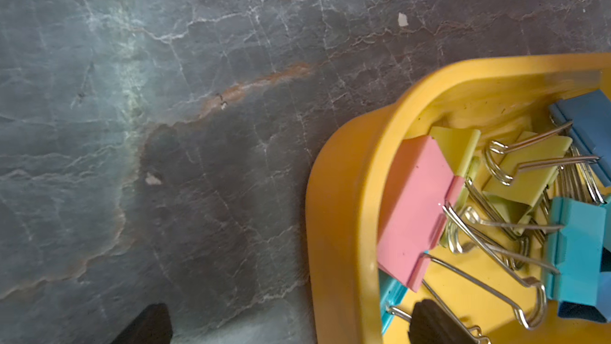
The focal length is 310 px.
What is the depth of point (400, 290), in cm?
15.2
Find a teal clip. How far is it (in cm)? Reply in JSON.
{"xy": [575, 245], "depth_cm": 17.3}
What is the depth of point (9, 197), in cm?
10.8
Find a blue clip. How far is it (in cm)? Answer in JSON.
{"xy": [602, 134], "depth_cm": 17.3}
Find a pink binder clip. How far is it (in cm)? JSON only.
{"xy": [424, 184], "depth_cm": 12.9}
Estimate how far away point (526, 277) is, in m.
0.19
